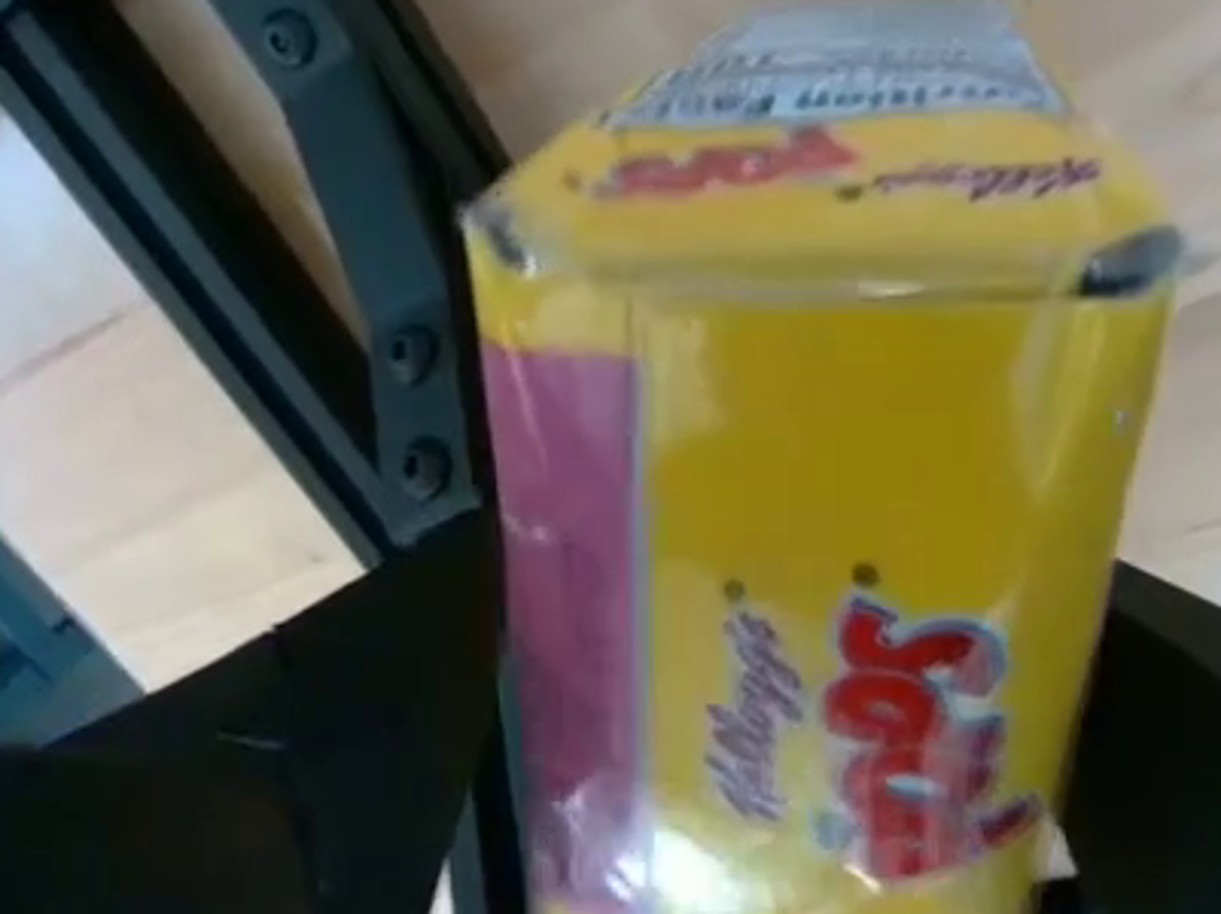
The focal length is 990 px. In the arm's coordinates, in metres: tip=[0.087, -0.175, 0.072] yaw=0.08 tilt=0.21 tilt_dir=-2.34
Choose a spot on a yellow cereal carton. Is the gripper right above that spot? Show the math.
Yellow cereal carton: pixel (826, 437)
Spot straight below the gripper: (742, 556)
Gap right in the image ≈ 0.006 m
Gap up in the image ≈ 0.038 m
Image right, in the arm's axes = (cos(yaw), sin(yaw)) = (cos(0.08), sin(0.08)) = (0.997, 0.080)
Image up, in the arm's axes = (-sin(yaw), cos(yaw)) = (-0.080, 0.997)
Move = gap right × image right + gap up × image up = 0.006 × (0.997, 0.080) + 0.038 × (-0.080, 0.997) = (0.003, 0.038) m
Goal = tip + move = (0.087, -0.175) + (0.003, 0.038) = (0.090, -0.137) m
Length of the move = √(0.003² + 0.038²) = 0.038 m
Lined up (within 0.02 m)? 0.038 ≥ 0.02, so no
